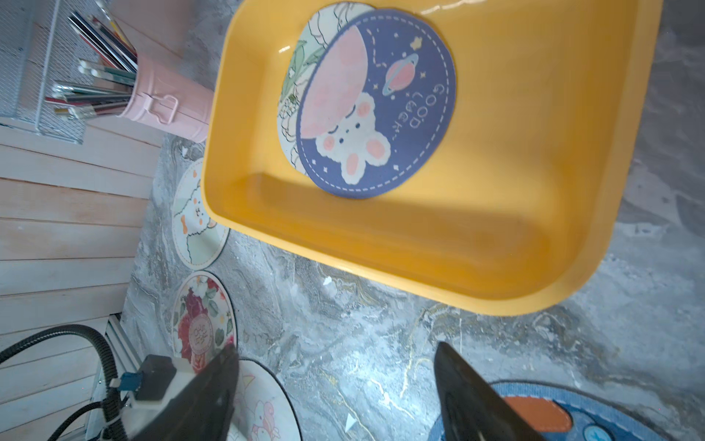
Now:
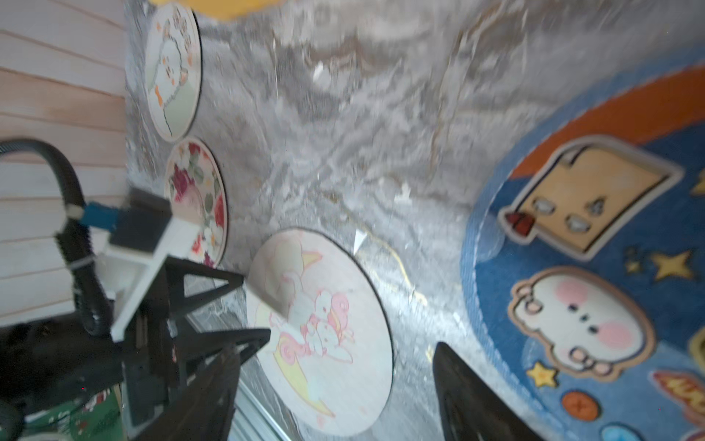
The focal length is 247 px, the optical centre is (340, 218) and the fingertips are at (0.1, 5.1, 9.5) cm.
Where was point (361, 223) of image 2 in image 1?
[352, 409]
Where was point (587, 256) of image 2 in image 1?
out of view
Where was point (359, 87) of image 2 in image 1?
[357, 308]
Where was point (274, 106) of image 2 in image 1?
[290, 287]
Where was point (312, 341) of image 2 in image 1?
out of view
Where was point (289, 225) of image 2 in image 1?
[293, 386]
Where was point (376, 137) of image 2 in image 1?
[367, 350]
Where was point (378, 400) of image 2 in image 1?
out of view
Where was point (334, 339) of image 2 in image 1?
out of view
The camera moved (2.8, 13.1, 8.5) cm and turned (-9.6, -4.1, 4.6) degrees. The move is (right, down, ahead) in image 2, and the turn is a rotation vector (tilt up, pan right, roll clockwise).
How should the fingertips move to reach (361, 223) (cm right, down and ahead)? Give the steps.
Same point in image 1: (352, 409)
Lens distortion: small, but non-square pixels can throw off triangulation
Depth ≈ 19.2 cm
Right of the camera = (x - centre x) * depth / focal length = (361 - 340) * 19.2 / 247 = 1.6 cm
Down from the camera = (y - centre y) * depth / focal length = (223 - 218) * 19.2 / 247 = 0.4 cm
From the fingertips = (right, down, depth) - fingertips = (1.6, 0.4, 19.2) - (0.1, 5.1, 9.5) = (1.5, -4.7, 9.7) cm
Would closing now pinch that exact spot? no
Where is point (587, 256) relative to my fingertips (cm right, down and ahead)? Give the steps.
Same point in image 1: out of view, so can't triangulate
Depth ≈ 11.8 cm
Right of the camera ≈ 11.9 cm
Down from the camera ≈ 1.7 cm
From the fingertips = (right, down, depth) - fingertips = (11.9, 1.7, 11.8) - (0.1, 5.1, 9.5) = (11.8, -3.4, 2.3) cm
Would closing now pinch that exact spot? no
